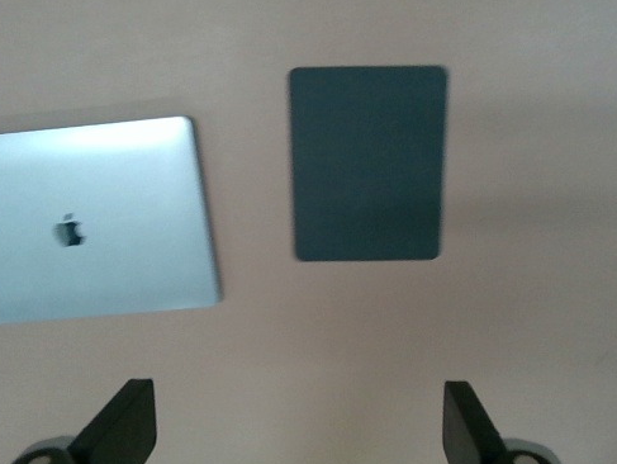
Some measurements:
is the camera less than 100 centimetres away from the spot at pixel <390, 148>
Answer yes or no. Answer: Yes
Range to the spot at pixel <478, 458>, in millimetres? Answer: 115 millimetres
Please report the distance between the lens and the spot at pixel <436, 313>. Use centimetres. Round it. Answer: 57 centimetres
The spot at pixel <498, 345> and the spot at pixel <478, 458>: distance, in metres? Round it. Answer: 0.51 metres
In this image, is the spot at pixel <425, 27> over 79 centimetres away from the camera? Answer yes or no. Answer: No
